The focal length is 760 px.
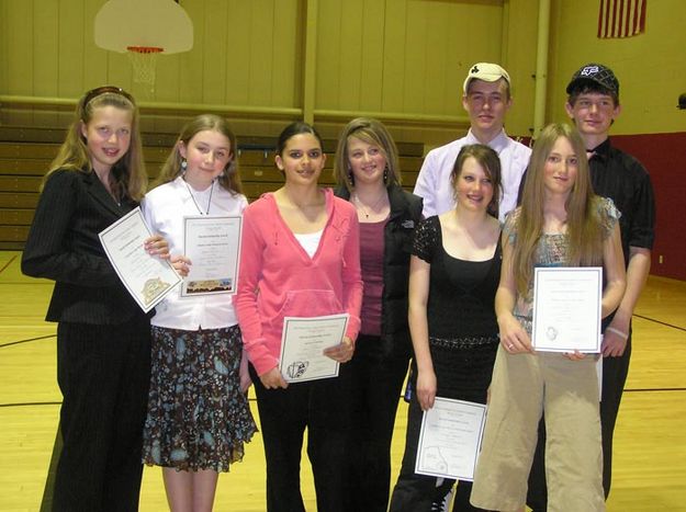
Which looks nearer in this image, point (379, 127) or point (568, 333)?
point (568, 333)

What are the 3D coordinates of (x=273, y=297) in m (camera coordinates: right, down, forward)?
(-0.26, 0.15, 2.82)

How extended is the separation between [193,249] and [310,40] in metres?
11.7

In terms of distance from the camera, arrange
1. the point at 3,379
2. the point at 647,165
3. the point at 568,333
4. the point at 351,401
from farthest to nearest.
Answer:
the point at 647,165
the point at 3,379
the point at 351,401
the point at 568,333

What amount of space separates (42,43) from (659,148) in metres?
10.3

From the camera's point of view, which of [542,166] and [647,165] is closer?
[542,166]

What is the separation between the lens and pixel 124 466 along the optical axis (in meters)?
2.87

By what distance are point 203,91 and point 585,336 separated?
40.0 ft

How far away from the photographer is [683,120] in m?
11.1

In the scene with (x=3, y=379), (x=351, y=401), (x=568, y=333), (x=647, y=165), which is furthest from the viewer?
(x=647, y=165)

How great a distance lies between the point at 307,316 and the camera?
2811 mm

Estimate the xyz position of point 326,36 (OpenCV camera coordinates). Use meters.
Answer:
(-0.30, -4.06, 14.12)

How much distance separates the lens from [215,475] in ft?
9.66

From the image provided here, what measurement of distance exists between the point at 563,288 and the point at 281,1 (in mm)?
12469

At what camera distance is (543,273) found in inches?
102

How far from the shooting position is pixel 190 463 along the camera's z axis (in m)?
2.85

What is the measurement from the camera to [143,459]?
2855mm

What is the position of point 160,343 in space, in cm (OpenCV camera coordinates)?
(-68, 33, 285)

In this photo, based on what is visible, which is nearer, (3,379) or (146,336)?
(146,336)

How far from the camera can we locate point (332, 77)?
1423cm

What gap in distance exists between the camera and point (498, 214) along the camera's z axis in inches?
125

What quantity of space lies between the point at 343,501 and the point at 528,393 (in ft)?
3.04

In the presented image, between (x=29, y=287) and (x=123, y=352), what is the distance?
7.56 m
